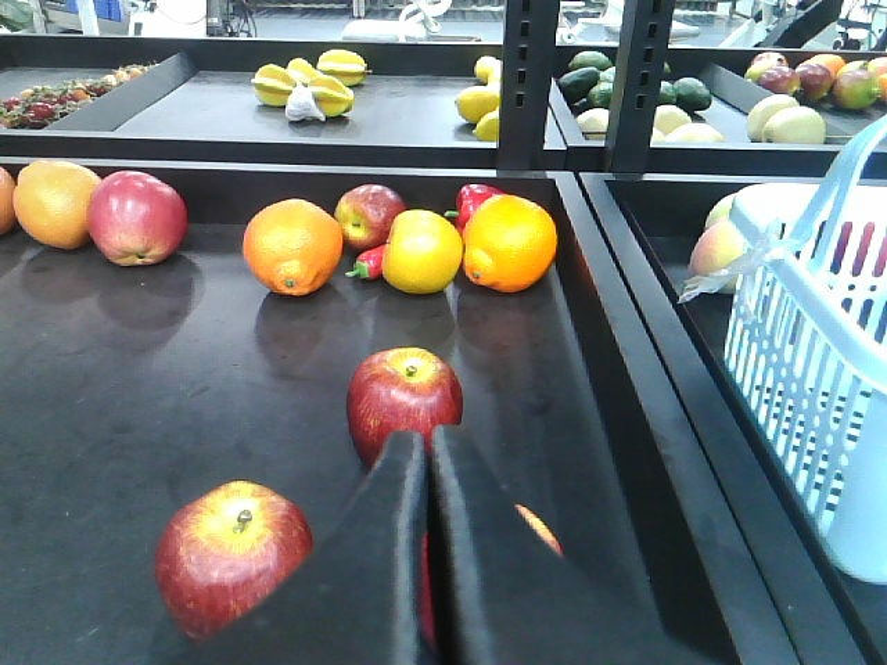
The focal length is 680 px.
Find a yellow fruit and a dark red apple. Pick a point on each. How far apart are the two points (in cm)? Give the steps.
Yellow fruit: at (423, 252), depth ≈ 63.5 cm
Dark red apple: at (402, 388), depth ≈ 42.3 cm
Offset in the image plane ≈ 10.1 cm
Depth offset = 63.5 − 42.3 = 21.2 cm
Distance = √(offset in the image plane² + depth offset²) = √(10.1² + 21.2²) = 23.5 cm
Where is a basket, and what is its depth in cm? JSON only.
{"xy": [805, 353], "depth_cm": 41.6}
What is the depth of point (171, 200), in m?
0.710
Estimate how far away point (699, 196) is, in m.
0.782
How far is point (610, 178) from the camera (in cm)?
78.7
